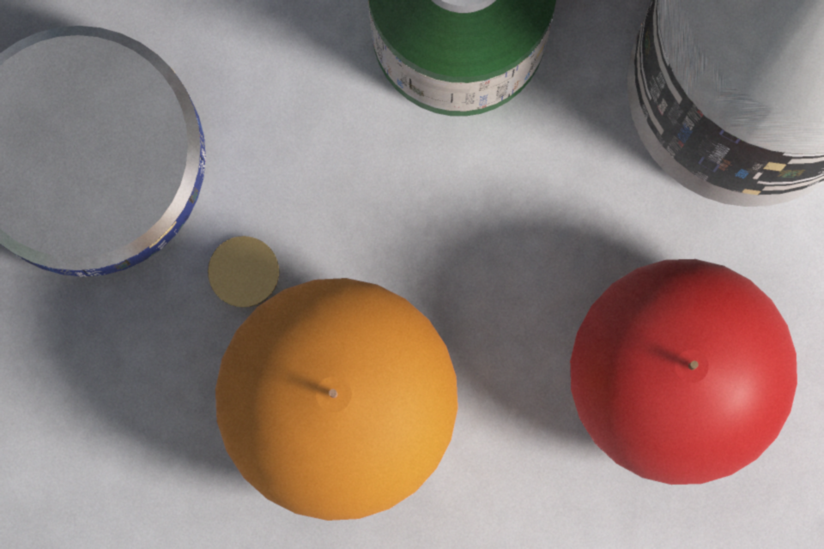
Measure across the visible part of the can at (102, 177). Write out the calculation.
Actual span ≈ 8.5 cm
Opposite edges: (102, 274), (103, 28)
Span in the image = sqrt((103 - 102)^2 + (274 - 28)^2) = 246 px
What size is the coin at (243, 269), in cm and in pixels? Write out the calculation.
Actual span ≈ 2.5 cm
Opposite edges: (243, 236), (243, 306)
Span in the image = 306 - 236 = 70 px
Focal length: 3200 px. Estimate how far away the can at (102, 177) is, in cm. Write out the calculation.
Depth = focal length * actual span / span in the image = 3200 * 8.5 / 246 = 110.6 cm
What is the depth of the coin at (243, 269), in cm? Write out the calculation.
Depth = focal length * actual span / span in the image = 3200 * 2.5 / 70 = 114.3 cm
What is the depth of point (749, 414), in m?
1.06
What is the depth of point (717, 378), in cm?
105.7
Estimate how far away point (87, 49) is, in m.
1.10
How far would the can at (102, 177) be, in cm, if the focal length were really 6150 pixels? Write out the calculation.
Depth = focal length * actual span / span in the image = 6150 * 8.5 / 246 = 212.5 cm
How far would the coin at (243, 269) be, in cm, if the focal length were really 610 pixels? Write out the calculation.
Depth = focal length * actual span / span in the image = 610 * 2.5 / 70 = 21.8 cm
